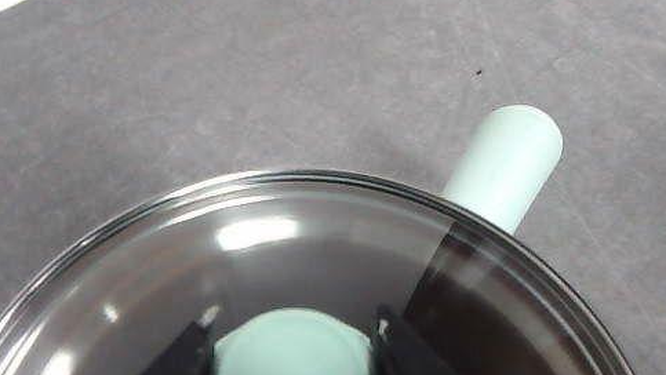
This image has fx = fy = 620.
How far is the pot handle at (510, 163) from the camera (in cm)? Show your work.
True size ≈ 3.2 cm
Edge pixels: (471, 141), (544, 183)
Size in the image = √((544 − 471)² + (183 − 141)²) = 84 px
Distance = focal length × true size ÷ size in the image = 620 × 3.2 ÷ 84 = 23.6 cm
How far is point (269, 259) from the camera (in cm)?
17.9
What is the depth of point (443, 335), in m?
0.171
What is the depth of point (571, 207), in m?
0.359
